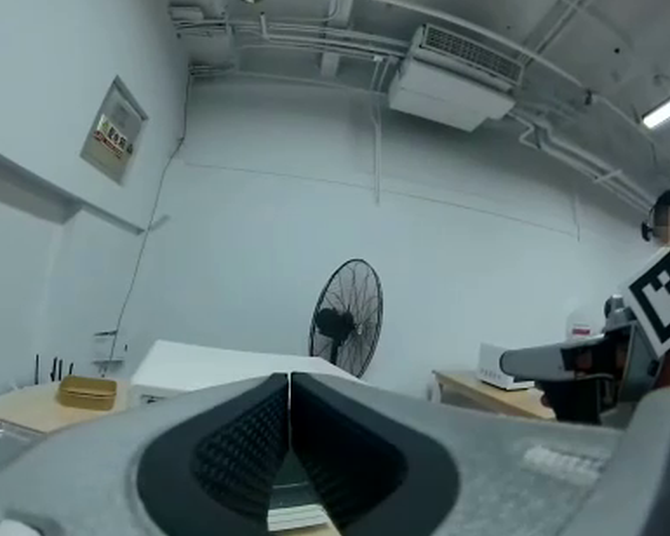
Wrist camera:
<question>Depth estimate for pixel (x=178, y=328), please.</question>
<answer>169.4 centimetres</answer>
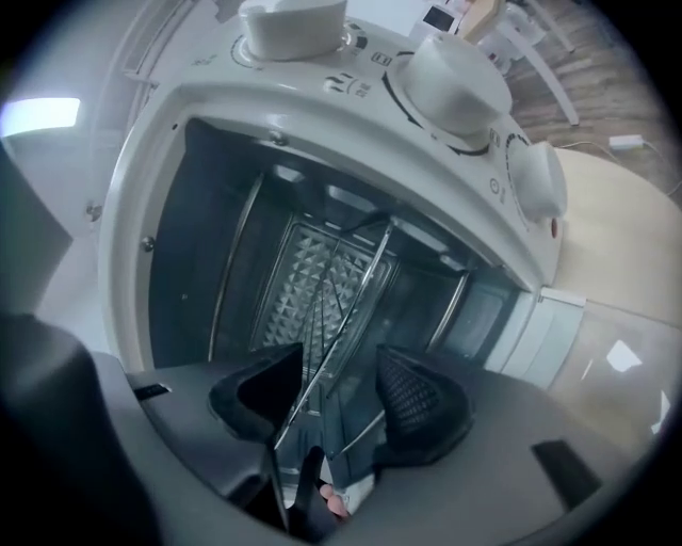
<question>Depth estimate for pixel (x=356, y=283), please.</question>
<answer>30.5 centimetres</answer>
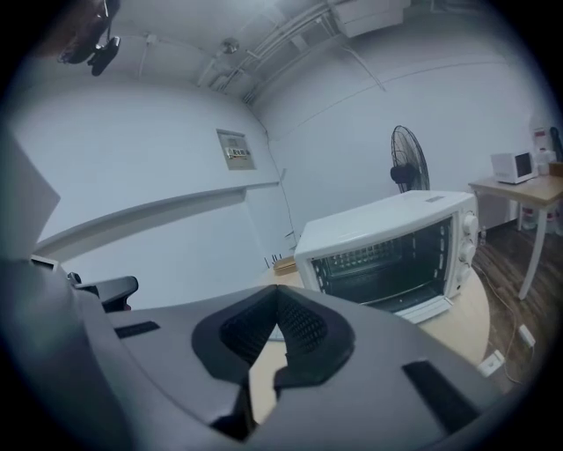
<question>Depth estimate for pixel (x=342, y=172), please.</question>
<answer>150.7 centimetres</answer>
